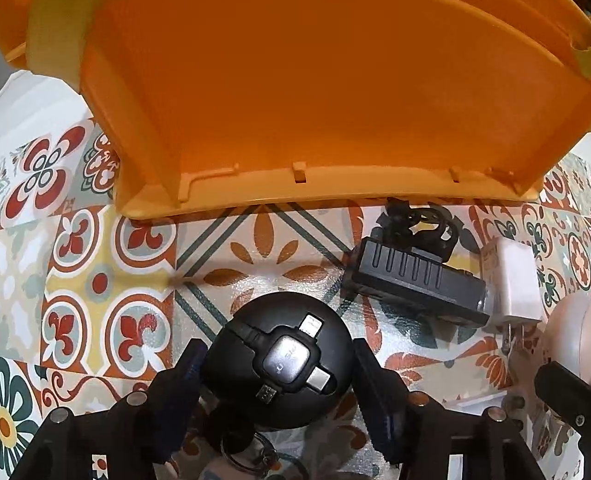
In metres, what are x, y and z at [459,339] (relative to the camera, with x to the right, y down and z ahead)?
(0.089, 0.050, 0.127)

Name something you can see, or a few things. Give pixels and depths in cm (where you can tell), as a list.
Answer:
- round black cable reel [280, 360]
- orange crate [304, 74]: 8.5 cm

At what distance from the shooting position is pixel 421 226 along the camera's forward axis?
0.498ft

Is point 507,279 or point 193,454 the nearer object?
point 193,454

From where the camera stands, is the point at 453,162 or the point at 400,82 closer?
the point at 400,82

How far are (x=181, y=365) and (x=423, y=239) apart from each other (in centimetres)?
10.9

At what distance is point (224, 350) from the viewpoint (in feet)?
0.31

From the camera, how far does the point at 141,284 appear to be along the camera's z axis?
0.13 m

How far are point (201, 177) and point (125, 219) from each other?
5.5cm

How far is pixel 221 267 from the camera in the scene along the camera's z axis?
0.444 ft

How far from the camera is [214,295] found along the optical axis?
0.13 m

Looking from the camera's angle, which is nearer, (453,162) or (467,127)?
(467,127)

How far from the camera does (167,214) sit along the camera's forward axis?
0.13 metres

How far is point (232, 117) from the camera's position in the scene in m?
0.10

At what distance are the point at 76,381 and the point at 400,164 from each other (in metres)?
0.21

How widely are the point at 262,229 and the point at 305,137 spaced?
0.05 meters

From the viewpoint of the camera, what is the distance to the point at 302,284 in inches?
5.30

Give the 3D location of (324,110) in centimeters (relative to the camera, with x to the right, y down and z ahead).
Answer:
(1.2, -5.2, 10.5)
